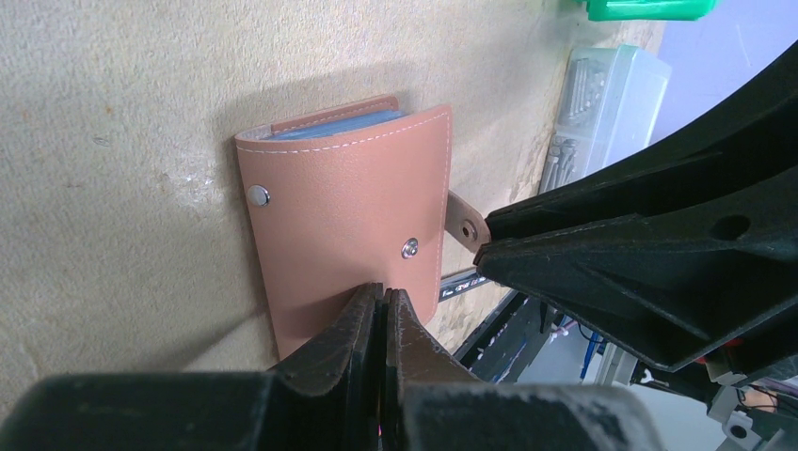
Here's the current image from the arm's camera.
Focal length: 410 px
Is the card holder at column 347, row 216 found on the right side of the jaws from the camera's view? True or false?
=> false
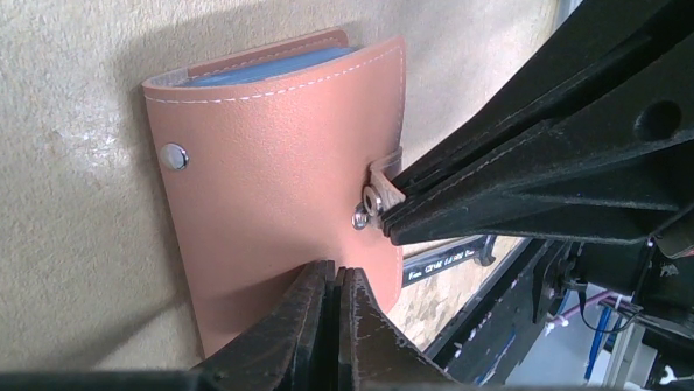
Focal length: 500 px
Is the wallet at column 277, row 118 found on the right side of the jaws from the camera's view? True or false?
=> false
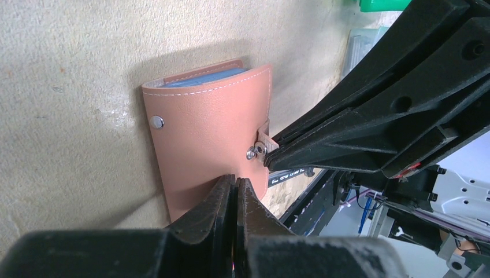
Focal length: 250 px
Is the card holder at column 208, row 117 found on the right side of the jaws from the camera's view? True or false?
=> false
